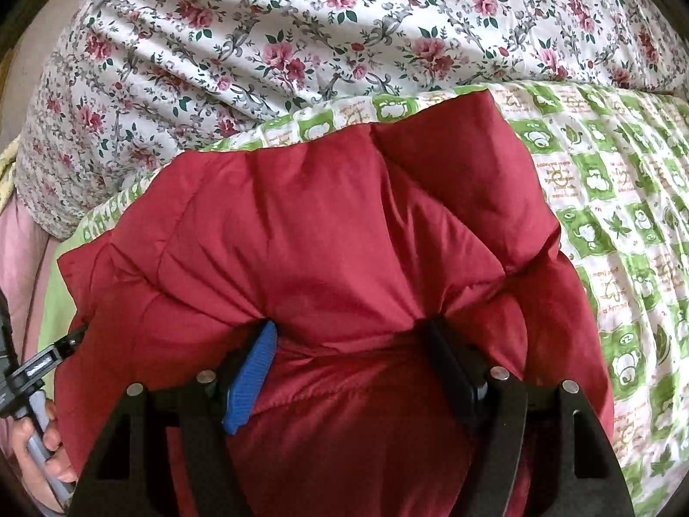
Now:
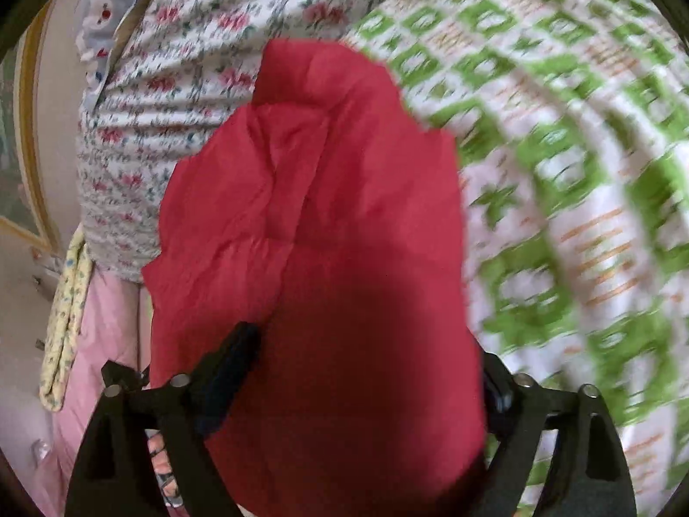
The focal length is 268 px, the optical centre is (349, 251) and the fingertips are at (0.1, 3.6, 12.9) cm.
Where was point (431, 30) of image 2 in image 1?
[545, 155]
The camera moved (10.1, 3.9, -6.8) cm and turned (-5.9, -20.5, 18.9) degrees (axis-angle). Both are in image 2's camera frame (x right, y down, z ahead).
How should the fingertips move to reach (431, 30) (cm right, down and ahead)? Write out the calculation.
In image 1: (545, 155)
Lens distortion: too large to triangulate
Depth by eye ≈ 16.3 cm
Right of the camera ≈ 7.0 cm
Down from the camera ≈ -19.0 cm
Offset = (right, down, depth) - fingertips = (7.0, -19.0, 16.3) - (0.1, 3.6, 12.9) = (6.9, -22.6, 3.4) cm
Between the fingers? no
